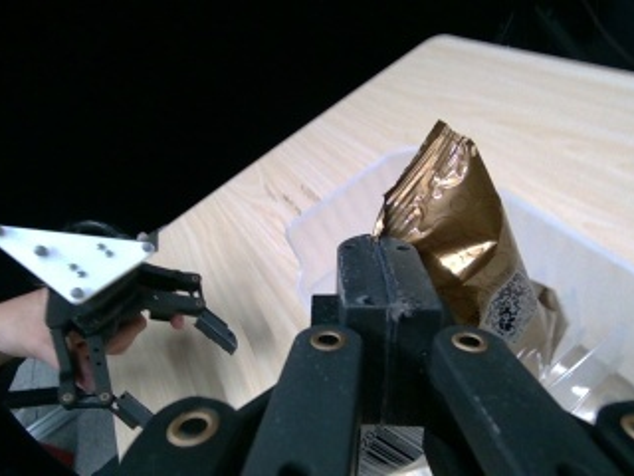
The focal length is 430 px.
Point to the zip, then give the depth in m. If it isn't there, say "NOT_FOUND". NOT_FOUND
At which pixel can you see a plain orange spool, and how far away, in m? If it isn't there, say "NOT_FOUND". NOT_FOUND
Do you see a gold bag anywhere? Yes
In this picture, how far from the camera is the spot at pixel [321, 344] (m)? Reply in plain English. 0.071 m or so.
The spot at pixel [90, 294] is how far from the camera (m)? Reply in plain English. It's about 0.274 m away.
